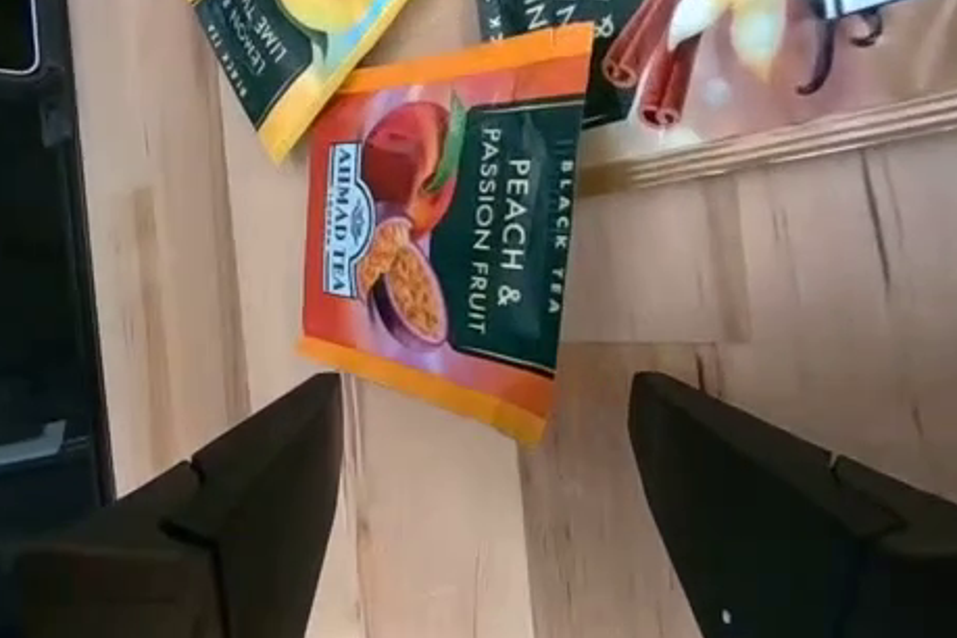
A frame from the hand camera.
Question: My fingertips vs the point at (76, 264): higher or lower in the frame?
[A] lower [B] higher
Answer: [A] lower

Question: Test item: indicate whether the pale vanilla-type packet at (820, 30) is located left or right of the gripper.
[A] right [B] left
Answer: [A] right

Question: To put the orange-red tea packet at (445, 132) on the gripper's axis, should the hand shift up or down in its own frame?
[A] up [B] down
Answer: [A] up

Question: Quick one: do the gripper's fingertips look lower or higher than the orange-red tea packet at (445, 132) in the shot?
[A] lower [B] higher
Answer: [A] lower

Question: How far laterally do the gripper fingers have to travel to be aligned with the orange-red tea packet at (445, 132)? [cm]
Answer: 0.9 cm left.

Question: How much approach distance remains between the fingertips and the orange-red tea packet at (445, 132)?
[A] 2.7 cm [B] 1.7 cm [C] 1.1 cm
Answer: [A] 2.7 cm

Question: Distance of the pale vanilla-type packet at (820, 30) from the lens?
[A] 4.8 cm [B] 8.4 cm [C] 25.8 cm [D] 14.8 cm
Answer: [B] 8.4 cm

